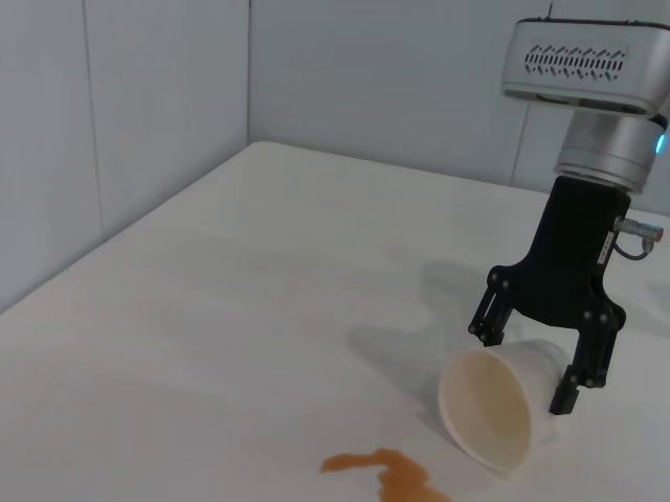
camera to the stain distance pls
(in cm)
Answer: 39.8 cm
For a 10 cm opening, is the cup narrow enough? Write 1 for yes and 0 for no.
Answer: 1
